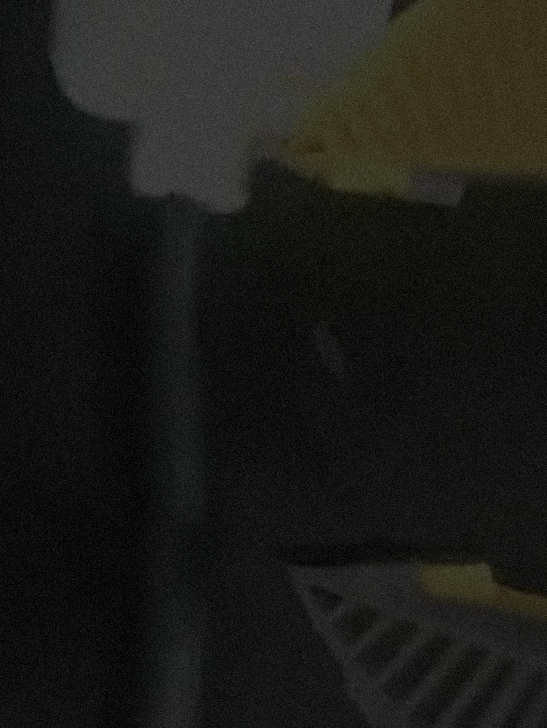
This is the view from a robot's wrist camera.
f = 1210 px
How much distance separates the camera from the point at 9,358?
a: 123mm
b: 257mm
a

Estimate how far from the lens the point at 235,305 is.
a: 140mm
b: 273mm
a

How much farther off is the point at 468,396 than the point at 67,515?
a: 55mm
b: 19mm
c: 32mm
c

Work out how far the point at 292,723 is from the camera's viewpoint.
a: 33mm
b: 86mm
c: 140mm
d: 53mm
c

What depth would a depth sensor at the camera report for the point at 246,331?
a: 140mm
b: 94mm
a

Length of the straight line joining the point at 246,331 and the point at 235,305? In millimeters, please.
3mm

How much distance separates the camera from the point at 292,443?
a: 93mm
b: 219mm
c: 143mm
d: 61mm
c

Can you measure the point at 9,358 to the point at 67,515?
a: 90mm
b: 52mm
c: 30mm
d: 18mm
d

